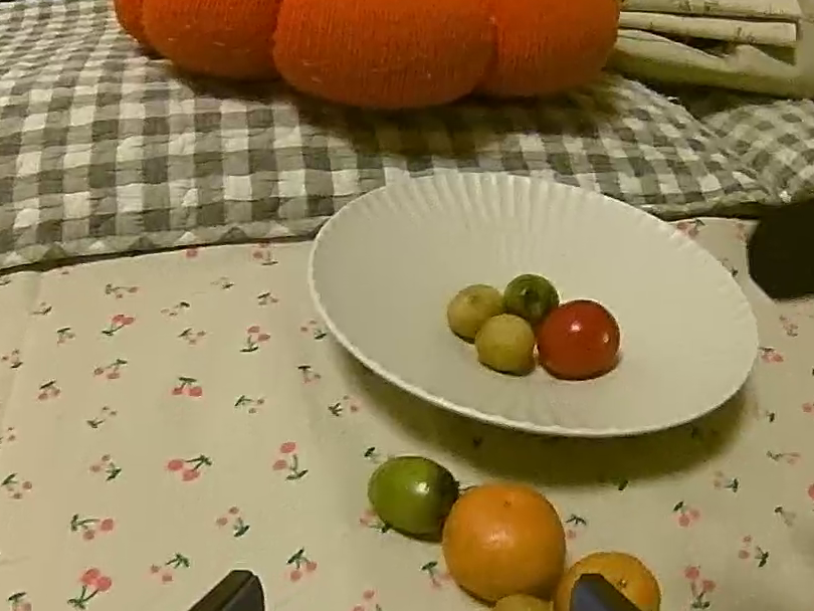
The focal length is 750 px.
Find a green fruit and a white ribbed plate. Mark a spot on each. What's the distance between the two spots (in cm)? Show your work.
Green fruit: at (413, 495), depth ≈ 25.8 cm
White ribbed plate: at (396, 254), depth ≈ 36.7 cm
Gap in the image plane ≈ 10.7 cm
Depth gap = 36.7 - 25.8 = 10.9 cm
Total distance = √(gap in the image plane² + depth gap²) = √(10.7² + 10.9²) = 15.3 cm
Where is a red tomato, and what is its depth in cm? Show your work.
Pixel: (580, 337)
Opposite edges: (537, 339), (619, 339)
Size in pixels = 619 - 537 = 82 px
Real size ≈ 3.7 cm
Distance from the camera = focal length × real size / size in pixels = 750 × 3.7 / 82 = 33.8 cm
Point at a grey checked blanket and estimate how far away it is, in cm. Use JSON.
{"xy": [44, 141], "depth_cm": 37.5}
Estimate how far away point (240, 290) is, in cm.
37.0
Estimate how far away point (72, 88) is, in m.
0.408
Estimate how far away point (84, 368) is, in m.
0.325
